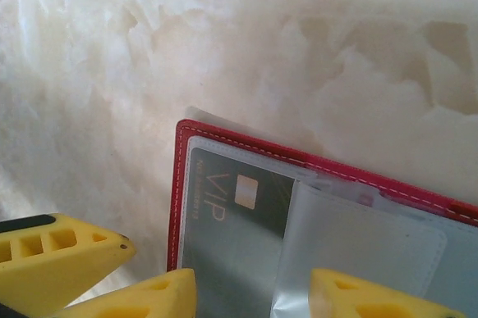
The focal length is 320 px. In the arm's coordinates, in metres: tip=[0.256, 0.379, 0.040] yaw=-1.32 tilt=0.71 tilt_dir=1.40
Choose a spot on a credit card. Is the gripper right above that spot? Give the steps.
Credit card: pixel (235, 209)
Going straight down, the gripper lands at: (289, 258)
Error right in the image ≈ -0.022 m
Error up in the image ≈ 0.013 m
Image right, in the arm's axes = (cos(yaw), sin(yaw)) = (cos(-1.32), sin(-1.32)) = (0.248, -0.969)
Image up, in the arm's axes = (-sin(yaw), cos(yaw)) = (0.969, 0.248)
Move = error right · image right + error up · image up = -0.022 · (0.248, -0.969) + 0.013 · (0.969, 0.248) = (0.007, 0.025) m
Target = tip + move = (0.256, 0.379) + (0.007, 0.025) = (0.263, 0.404) m
Distance to move = √(0.007² + 0.025²) = 0.026 m
Lined up (within 0.02 m)? 0.026 ≥ 0.02, so no
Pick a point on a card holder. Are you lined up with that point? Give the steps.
Card holder: pixel (235, 138)
Going straight down, the gripper lands at: (289, 258)
Error right in the image ≈ -0.027 m
Error up in the image ≈ 0.038 m
Image right, in the arm's axes = (cos(yaw), sin(yaw)) = (cos(-1.32), sin(-1.32)) = (0.248, -0.969)
Image up, in the arm's axes = (-sin(yaw), cos(yaw)) = (0.969, 0.248)
Move = error right · image right + error up · image up = -0.027 · (0.248, -0.969) + 0.038 · (0.969, 0.248) = (0.030, 0.036) m
Target = tip + move = (0.256, 0.379) + (0.030, 0.036) = (0.286, 0.415) m
Distance to move = √(0.030² + 0.036²) = 0.047 m
Lined up (within 0.02 m)? 0.047 ≥ 0.02, so no
